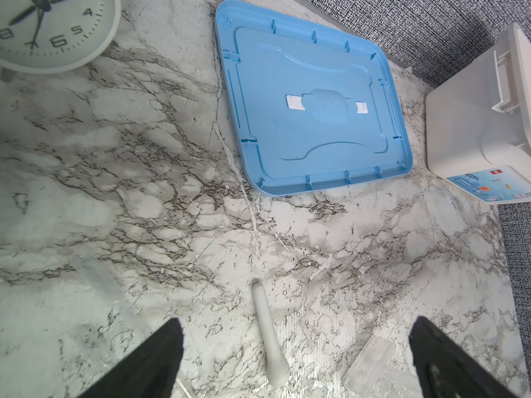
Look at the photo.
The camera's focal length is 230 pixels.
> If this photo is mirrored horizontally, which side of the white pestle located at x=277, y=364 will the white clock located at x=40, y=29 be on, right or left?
right
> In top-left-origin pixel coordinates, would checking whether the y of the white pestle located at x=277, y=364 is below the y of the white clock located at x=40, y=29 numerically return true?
no
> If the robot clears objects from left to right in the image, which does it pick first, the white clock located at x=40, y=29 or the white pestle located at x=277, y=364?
the white clock
